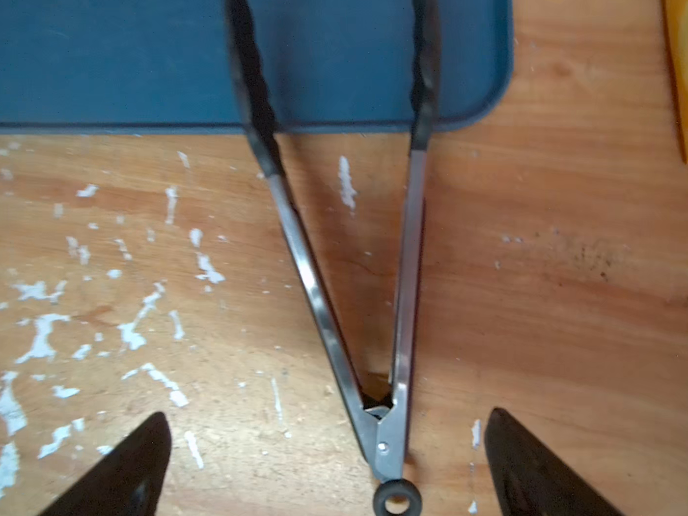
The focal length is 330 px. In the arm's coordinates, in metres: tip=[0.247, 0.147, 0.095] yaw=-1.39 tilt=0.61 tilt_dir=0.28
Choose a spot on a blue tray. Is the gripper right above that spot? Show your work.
Blue tray: at (73, 44)
Spot straight below the gripper: (340, 375)
Gap right in the picture ≈ -0.167 m
Gap up in the picture ≈ 0.178 m
Picture right, in the arm's axes = (cos(yaw), sin(yaw)) = (cos(-1.39), sin(-1.39)) = (0.180, -0.984)
Picture up, in the arm's axes = (-sin(yaw), cos(yaw)) = (0.984, 0.180)
Move = gap right × picture right + gap up × picture up = -0.167 × (0.180, -0.984) + 0.178 × (0.984, 0.180) = (0.145, 0.196) m
Goal = tip + move = (0.247, 0.147) + (0.145, 0.196) = (0.392, 0.343) m
Length of the move = √(0.145² + 0.196²) = 0.244 m
Lined up (within 0.02 m)? 0.244 ≥ 0.02, so no
